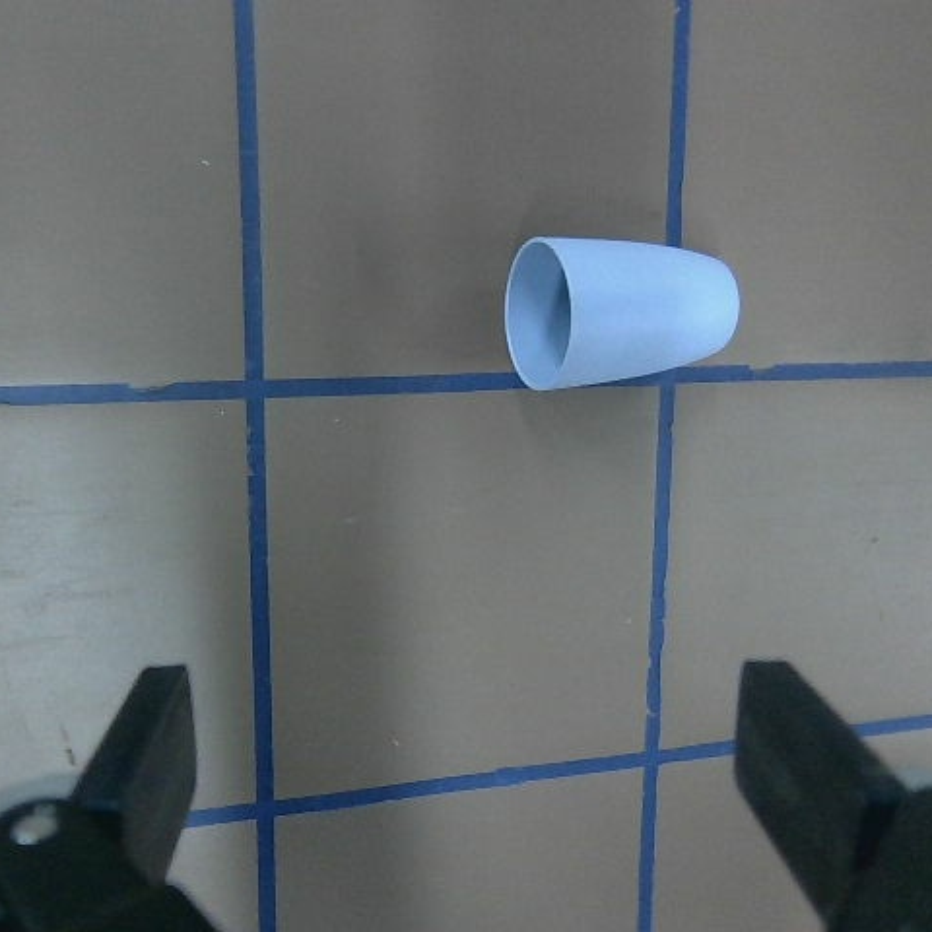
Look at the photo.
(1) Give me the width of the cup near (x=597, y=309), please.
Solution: 68mm wide.
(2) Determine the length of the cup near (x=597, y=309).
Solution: Around 120mm long.
